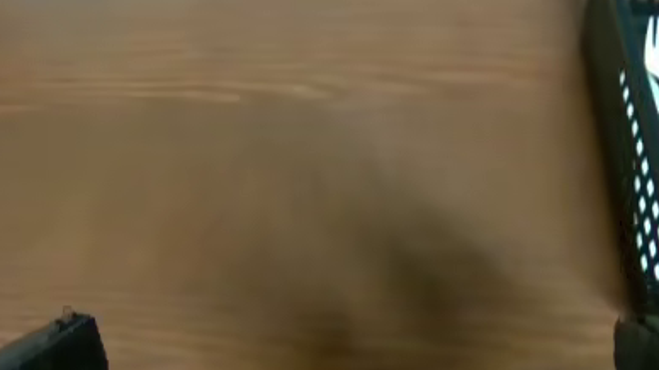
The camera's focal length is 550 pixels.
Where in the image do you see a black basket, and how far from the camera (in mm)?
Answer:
(620, 134), 304 millimetres
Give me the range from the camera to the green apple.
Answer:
no green apple in view
